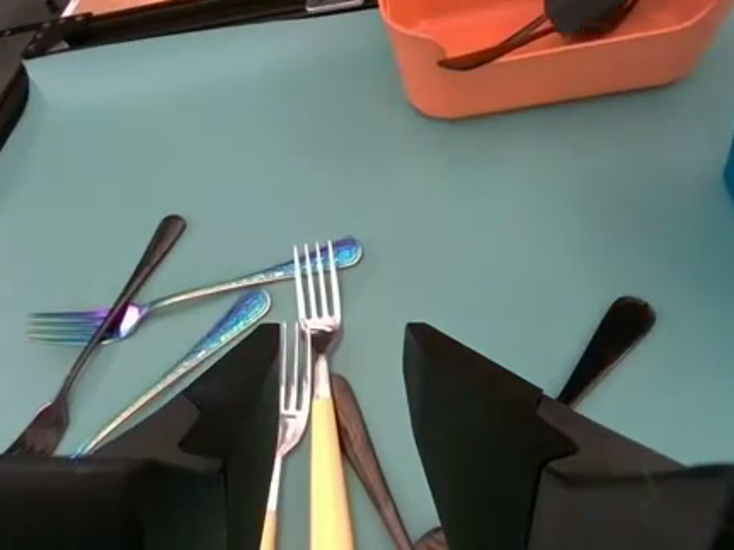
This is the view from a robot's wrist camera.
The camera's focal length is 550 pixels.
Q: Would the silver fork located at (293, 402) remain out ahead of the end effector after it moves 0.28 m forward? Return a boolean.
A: false
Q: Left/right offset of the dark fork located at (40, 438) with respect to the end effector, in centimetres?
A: 14.8 cm to the left
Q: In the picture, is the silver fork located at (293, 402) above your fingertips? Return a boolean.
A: false
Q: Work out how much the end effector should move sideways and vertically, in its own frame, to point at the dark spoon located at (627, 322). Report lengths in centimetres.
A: 15.1 cm to the right; 6.7 cm down
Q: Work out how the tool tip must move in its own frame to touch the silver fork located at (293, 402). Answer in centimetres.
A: 0.8 cm to the left; 11.4 cm down; 14.0 cm forward
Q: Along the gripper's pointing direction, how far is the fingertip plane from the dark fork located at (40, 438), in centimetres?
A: 15.1 cm
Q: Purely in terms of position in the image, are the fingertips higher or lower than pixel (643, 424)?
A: higher
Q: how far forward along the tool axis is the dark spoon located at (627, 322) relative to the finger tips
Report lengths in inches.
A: 5.4 in
